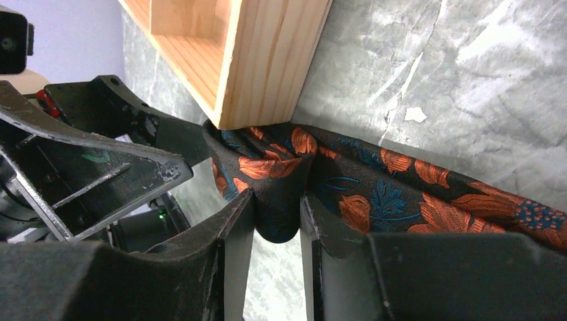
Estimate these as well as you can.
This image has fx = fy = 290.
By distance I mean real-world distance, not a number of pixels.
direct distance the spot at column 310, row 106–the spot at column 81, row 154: 14 centimeters.
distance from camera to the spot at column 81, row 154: 17 centimeters.
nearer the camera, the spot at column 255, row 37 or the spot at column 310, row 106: The spot at column 255, row 37.
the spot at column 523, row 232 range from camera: 9 centimeters.
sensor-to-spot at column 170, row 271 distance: 4 centimeters.
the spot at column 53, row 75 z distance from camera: 48 centimeters.
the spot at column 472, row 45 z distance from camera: 10 centimeters.
